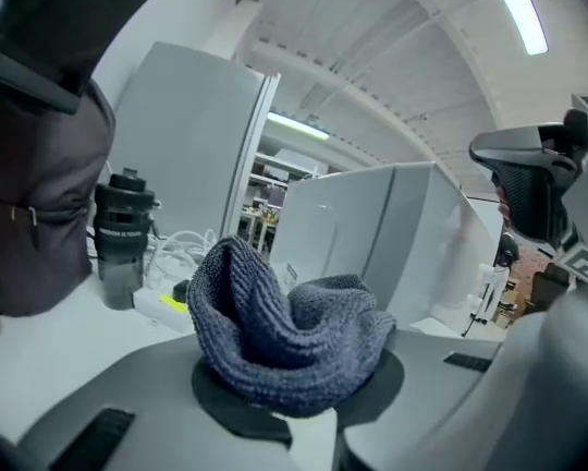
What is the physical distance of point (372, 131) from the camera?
2.788m

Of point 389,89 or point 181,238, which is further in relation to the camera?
point 389,89

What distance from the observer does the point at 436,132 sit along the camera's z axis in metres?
2.030

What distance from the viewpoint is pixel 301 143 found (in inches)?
141.16

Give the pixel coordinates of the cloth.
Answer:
(286,325)

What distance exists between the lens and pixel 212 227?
592 mm

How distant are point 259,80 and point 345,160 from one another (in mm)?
4087

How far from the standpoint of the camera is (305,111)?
2.744 meters

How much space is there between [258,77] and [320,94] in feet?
7.829

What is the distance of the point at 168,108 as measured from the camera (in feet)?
1.304

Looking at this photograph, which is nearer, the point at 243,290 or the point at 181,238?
the point at 243,290

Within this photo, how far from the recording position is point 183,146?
46.7 centimetres

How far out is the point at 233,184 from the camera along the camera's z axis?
0.584 meters

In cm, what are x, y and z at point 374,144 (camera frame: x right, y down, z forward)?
(186.7, -210.8, 328.8)

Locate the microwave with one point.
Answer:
[372,243]

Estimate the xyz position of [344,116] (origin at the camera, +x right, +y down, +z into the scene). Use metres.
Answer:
(0.957, -2.243, 2.594)

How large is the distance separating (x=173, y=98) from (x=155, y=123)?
0.368ft

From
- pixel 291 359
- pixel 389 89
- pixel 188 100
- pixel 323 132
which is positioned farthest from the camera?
pixel 323 132

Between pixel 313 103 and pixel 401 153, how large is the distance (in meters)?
2.391
